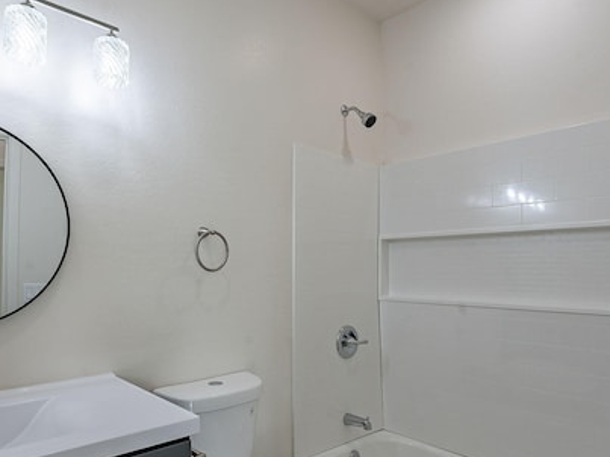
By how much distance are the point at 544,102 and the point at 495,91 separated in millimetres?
232

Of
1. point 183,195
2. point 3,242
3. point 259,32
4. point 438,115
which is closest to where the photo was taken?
point 3,242

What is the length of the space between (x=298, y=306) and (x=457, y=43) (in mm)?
1610

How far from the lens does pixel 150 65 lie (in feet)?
5.29

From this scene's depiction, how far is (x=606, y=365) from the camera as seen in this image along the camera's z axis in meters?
1.89

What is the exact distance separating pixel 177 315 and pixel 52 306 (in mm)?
474

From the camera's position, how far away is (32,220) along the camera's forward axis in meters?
1.25

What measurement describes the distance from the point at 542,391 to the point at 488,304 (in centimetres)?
43

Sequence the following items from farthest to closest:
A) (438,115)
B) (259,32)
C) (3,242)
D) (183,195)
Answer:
(438,115) > (259,32) > (183,195) > (3,242)

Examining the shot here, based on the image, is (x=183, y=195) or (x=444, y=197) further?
(x=444, y=197)

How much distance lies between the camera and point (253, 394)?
1.56 meters

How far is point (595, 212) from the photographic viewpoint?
6.45ft

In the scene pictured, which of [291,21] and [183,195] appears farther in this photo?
[291,21]

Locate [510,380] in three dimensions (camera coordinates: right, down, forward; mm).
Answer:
(935, 713, 2104)

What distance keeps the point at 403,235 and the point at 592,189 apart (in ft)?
2.76

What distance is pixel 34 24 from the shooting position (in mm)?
1220

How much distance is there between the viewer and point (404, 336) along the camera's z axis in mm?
2448

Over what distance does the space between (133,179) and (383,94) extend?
5.73ft

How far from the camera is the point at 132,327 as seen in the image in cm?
147

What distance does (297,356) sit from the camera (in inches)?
81.2

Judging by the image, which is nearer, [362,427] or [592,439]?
[592,439]

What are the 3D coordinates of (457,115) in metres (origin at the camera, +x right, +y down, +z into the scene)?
(0.77, -0.57, 2.44)

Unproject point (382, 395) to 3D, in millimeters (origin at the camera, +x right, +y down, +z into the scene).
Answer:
(428, 960, 2477)
